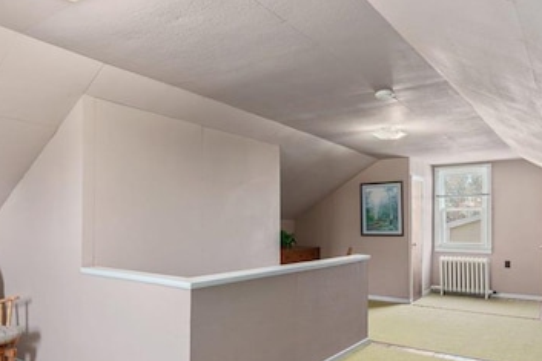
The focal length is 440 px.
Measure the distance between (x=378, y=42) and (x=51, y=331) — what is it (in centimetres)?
327

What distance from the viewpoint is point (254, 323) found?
10.3 ft

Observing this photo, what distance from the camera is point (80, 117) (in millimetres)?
3387

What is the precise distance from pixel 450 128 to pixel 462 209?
3.82 m

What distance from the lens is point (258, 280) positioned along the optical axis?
3.21 meters

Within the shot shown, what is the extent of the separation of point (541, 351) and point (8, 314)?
5.34m

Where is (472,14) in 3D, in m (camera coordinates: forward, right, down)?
(1.84, 0.70, -0.59)

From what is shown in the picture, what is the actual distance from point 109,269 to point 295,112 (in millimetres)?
2674

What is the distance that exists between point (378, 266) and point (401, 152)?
1985 mm

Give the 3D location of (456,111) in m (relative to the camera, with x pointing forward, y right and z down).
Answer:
(4.97, 1.79, -0.66)

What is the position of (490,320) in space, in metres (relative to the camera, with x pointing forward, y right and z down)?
(6.59, 2.93, 1.95)

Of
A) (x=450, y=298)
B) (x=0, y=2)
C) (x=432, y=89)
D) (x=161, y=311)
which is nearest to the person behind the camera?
(x=0, y=2)

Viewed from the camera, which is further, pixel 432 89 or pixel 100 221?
pixel 432 89

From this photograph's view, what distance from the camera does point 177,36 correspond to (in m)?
2.87

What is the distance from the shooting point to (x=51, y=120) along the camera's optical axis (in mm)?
3420

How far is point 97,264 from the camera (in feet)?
10.9

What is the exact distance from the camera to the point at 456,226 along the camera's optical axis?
9.20 m

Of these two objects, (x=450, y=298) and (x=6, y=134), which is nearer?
(x=6, y=134)

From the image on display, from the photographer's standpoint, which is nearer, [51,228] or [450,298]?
[51,228]

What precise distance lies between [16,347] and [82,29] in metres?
2.74

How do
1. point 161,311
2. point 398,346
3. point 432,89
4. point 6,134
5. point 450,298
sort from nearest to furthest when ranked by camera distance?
point 161,311, point 6,134, point 432,89, point 398,346, point 450,298

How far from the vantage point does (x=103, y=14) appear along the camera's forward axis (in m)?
2.50

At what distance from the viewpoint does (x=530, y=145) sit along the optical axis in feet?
17.9
